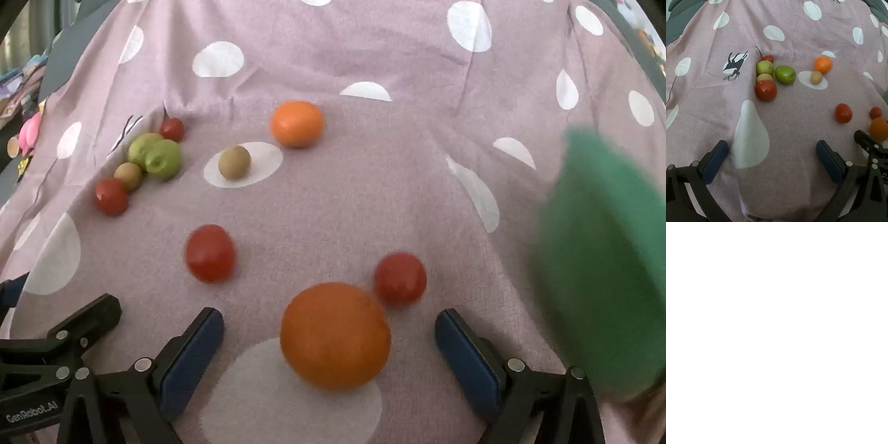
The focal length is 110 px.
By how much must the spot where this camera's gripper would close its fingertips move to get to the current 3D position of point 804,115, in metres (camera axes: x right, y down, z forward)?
(0.044, -0.030, 0.012)

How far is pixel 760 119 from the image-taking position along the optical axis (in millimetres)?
128

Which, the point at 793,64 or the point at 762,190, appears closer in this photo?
the point at 762,190

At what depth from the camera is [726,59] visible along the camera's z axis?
215 millimetres

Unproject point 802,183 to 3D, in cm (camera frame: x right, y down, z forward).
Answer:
(2.4, 6.5, 7.7)

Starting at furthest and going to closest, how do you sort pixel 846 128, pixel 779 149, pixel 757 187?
pixel 846 128
pixel 779 149
pixel 757 187

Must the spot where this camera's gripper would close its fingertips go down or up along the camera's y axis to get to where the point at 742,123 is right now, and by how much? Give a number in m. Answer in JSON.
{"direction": "up", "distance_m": 0.024}

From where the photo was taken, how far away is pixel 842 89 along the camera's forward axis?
7.75 inches

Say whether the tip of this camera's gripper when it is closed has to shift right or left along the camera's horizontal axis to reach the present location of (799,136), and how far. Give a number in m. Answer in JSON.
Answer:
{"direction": "right", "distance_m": 0.031}

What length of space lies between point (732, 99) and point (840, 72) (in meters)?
0.276

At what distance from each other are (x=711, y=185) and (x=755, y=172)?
0.185ft

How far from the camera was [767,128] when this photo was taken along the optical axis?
121 mm

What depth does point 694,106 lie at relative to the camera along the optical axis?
5.33 inches

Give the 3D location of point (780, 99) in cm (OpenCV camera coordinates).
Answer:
(0.6, -1.8, 15.8)

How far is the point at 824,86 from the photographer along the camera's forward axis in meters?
0.197

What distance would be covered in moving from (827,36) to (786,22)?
141 mm

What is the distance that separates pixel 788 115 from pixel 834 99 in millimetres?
101

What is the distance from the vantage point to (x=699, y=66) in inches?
8.00

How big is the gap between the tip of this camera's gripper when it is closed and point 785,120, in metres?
0.029

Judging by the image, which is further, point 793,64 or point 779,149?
point 793,64

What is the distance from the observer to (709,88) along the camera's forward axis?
0.167 metres

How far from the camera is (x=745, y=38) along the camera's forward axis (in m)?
0.221

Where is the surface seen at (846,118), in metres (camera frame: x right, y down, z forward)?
(0.097, 0.010, 0.122)

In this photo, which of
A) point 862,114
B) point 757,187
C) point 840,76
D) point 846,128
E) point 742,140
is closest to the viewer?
point 757,187

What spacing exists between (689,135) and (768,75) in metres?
0.147

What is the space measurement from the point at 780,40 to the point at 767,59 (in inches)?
3.36

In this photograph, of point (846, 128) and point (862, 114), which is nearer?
point (846, 128)
